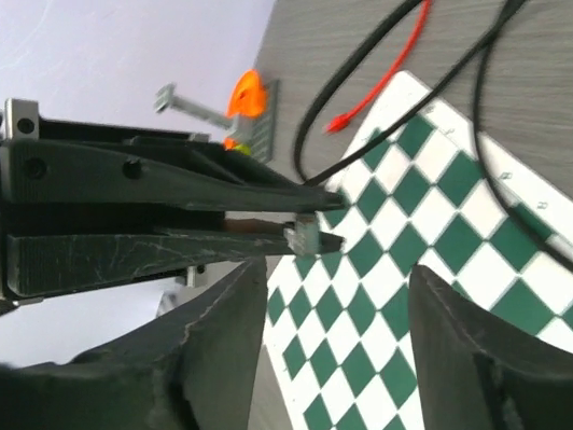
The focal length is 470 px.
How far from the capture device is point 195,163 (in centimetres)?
21.7

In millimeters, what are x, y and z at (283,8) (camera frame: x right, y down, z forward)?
(-2, -325, 736)

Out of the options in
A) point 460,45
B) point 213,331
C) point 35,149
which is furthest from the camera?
point 460,45

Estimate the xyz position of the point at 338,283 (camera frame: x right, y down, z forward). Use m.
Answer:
(0.053, 0.068, 0.459)

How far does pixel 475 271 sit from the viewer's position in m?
0.322

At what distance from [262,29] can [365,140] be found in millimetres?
473

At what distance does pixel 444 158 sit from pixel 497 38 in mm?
103

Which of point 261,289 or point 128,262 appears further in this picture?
point 128,262

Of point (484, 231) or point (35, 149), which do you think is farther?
point (484, 231)

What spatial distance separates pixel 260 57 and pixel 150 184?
63.8cm

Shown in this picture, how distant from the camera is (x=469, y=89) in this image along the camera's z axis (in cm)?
36.7

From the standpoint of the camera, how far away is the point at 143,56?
78.4 cm

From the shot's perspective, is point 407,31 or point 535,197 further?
point 407,31

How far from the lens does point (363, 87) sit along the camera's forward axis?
1.638 feet

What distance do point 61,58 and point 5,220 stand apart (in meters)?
0.651

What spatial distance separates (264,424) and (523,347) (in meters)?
0.497

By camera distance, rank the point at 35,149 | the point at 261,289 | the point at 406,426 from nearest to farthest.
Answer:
1. the point at 261,289
2. the point at 35,149
3. the point at 406,426

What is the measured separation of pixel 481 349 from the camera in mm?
73

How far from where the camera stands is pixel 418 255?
1.224ft

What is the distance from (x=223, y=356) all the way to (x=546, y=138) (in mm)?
286

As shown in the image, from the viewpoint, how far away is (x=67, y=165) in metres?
0.177

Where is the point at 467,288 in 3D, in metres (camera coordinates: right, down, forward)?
(0.132, 0.053, 0.324)

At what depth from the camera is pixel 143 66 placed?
0.788 metres
